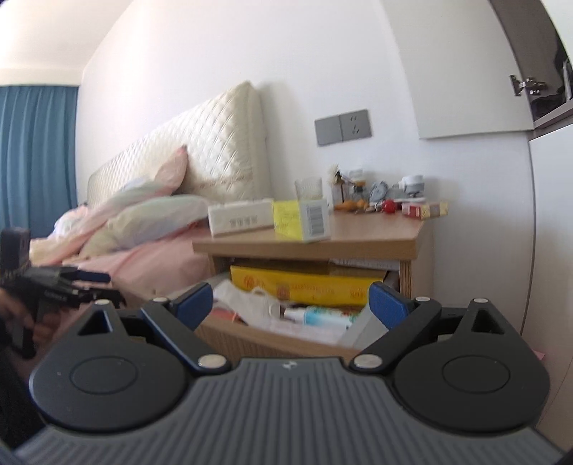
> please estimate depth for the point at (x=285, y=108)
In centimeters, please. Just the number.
84.1
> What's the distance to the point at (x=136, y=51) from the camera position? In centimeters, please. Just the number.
130.9
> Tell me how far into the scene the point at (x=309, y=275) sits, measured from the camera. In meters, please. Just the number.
0.398
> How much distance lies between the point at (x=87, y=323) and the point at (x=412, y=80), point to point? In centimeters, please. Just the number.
78.8
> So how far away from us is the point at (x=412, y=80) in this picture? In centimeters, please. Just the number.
60.0
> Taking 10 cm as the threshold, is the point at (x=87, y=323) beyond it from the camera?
no
